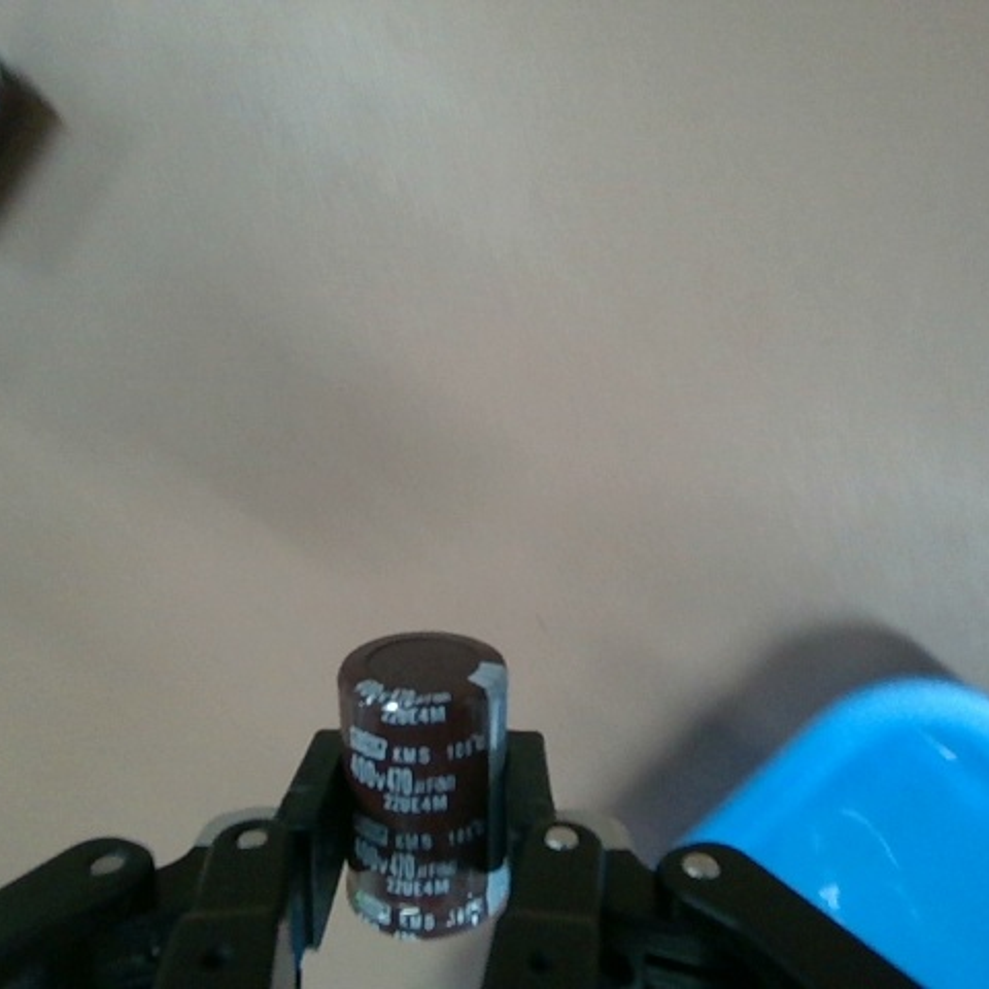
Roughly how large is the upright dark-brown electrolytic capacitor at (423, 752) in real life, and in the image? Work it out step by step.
Real span ≈ 5.2 cm
Edges: (423, 633), (423, 938)
Span in pixels = 938 − 633 = 305 px
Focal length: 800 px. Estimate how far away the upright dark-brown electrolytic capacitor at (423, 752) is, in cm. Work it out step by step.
Depth = focal length × real span ÷ span in pixels = 800 × 5.2 ÷ 305 = 13.6 cm
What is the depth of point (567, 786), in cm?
28.4
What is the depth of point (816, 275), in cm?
24.0
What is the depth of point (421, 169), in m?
0.255
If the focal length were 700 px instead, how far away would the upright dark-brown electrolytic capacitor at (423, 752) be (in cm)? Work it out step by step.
Depth = focal length × real span ÷ span in pixels = 700 × 5.2 ÷ 305 = 11.9 cm
